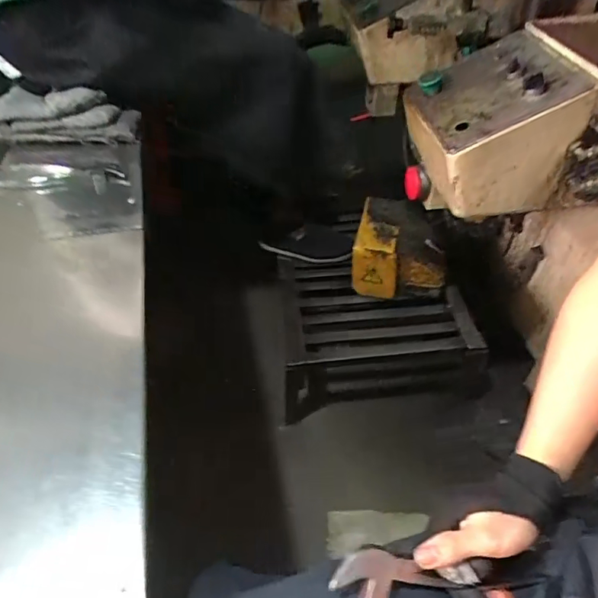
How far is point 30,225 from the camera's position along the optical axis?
0.68 m

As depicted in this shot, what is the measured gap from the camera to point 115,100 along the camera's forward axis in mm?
870

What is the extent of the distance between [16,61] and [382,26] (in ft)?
2.42

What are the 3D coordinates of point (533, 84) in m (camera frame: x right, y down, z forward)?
(0.354, -0.324, 0.738)

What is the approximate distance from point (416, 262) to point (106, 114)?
0.75 metres

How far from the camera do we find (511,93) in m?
0.75

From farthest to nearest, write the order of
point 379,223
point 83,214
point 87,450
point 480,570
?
point 379,223, point 83,214, point 87,450, point 480,570

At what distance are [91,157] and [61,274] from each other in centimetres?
33.7

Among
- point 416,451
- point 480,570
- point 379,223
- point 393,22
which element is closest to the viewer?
point 480,570

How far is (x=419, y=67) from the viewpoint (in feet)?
3.90

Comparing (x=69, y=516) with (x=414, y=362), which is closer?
(x=69, y=516)

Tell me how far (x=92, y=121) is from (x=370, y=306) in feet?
2.39

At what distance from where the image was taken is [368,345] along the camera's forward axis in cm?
114.4

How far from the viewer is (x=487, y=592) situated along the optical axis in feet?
1.32

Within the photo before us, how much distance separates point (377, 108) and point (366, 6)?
1.096 feet

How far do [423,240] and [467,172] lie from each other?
0.45 m

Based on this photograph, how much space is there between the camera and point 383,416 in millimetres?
1333

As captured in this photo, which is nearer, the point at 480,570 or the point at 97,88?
the point at 480,570

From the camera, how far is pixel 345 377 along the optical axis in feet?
4.33

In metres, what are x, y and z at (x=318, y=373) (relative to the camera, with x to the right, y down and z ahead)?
(0.052, 0.197, 1.295)

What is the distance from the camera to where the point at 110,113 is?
836mm

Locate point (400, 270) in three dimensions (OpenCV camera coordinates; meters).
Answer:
(0.247, -0.069, 1.187)

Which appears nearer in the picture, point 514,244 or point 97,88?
point 97,88
